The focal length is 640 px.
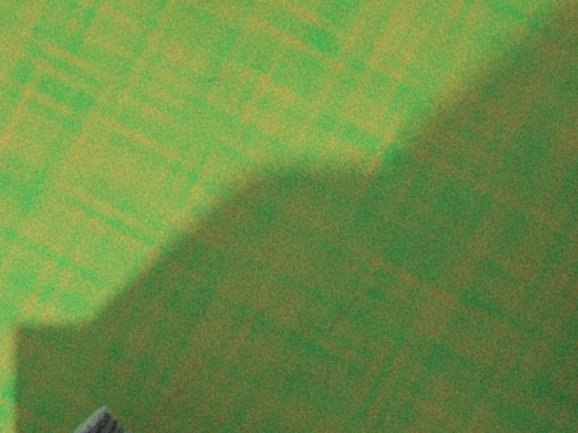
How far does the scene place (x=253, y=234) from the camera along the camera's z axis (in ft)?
0.481

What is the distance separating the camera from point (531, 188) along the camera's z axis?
154 millimetres

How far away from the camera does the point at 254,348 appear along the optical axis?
0.481ft

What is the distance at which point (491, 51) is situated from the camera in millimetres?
153

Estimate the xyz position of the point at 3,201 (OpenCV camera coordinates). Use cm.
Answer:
(-6.5, -0.4, 14.0)

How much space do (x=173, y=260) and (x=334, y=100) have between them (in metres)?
0.052

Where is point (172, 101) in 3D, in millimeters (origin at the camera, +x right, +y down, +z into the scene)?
(-27, -26, 145)

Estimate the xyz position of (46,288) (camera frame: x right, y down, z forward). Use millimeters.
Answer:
(-56, 16, 141)

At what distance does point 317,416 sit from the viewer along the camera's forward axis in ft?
0.485

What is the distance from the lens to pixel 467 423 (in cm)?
15.2

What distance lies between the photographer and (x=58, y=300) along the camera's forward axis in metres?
0.142

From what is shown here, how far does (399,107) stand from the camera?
15.1cm

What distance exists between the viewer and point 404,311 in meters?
0.150
